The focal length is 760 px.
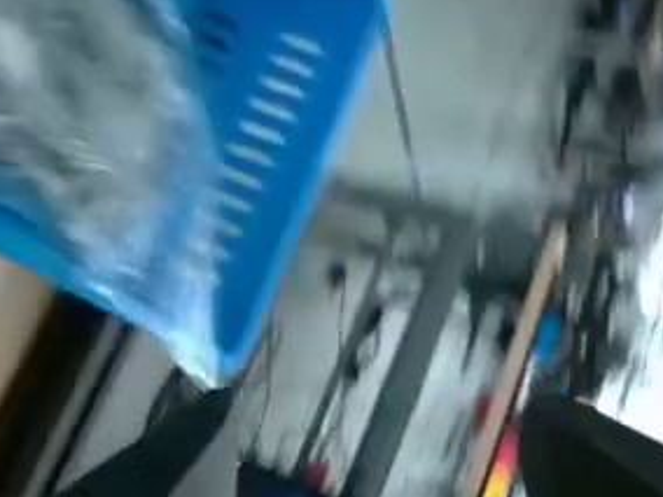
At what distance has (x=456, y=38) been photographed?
11.223 feet

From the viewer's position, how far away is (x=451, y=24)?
3384mm

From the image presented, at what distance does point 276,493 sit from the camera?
217.9 centimetres

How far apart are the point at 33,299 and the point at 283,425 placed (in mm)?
2572

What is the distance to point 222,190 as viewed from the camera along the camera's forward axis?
0.197 m

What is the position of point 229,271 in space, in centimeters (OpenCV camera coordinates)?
(-2.6, 0.6, 19.1)

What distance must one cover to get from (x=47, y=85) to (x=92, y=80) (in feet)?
0.041

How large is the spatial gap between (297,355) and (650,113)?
203.0 cm

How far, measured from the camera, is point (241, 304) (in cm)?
19.0

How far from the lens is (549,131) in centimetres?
384.1

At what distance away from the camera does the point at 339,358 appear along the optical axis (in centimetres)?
276.0

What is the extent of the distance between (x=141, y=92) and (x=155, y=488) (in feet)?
0.374

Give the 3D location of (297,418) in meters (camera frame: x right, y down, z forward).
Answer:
(-0.126, 0.619, 2.694)

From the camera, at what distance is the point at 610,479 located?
7.9 cm

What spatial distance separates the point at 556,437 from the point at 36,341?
160 millimetres

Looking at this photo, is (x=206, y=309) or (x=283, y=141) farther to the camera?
(x=283, y=141)

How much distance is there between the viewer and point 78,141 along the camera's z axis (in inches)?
5.79

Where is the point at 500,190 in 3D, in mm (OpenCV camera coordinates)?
(821, -281, 3728)

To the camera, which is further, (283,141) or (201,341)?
(283,141)

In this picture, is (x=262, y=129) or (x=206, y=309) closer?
(x=206, y=309)

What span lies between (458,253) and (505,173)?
3.836 ft
